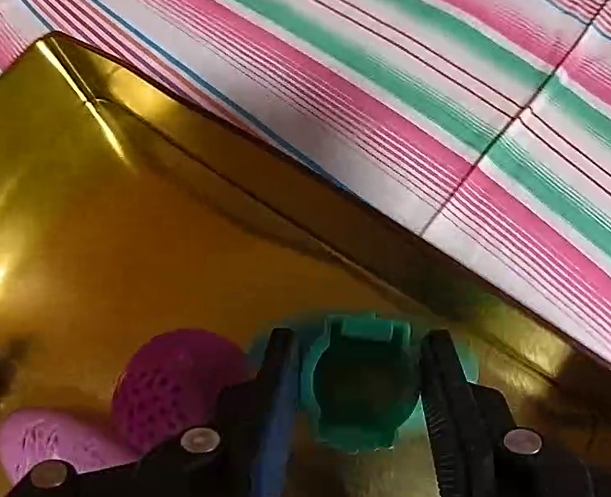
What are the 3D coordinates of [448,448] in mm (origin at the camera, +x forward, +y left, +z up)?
(84, -25, -36)

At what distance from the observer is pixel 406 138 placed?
7.92 inches

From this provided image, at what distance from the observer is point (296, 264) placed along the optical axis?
190mm

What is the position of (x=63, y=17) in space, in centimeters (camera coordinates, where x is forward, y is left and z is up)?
(25.7, 14.9, 13.3)

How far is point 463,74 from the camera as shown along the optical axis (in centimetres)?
20.7

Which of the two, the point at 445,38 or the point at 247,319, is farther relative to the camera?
the point at 445,38

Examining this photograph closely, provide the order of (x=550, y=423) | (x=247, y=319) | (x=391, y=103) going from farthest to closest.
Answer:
(x=391, y=103) → (x=247, y=319) → (x=550, y=423)

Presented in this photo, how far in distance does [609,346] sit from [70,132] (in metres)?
0.257

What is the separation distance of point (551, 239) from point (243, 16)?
17.9cm

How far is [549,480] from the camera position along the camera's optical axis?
6.6cm

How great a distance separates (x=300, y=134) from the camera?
0.208 m

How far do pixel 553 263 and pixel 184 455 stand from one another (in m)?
0.155

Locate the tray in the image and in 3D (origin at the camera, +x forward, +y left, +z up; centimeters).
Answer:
(115, 226), at (20.7, 8.2, 0.8)

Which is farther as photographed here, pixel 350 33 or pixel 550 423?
pixel 350 33

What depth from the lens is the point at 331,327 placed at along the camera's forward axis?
0.124 m

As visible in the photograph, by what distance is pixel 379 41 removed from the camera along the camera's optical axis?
0.219 meters

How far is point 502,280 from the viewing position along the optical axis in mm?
178

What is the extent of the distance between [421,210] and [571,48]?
11.5 cm
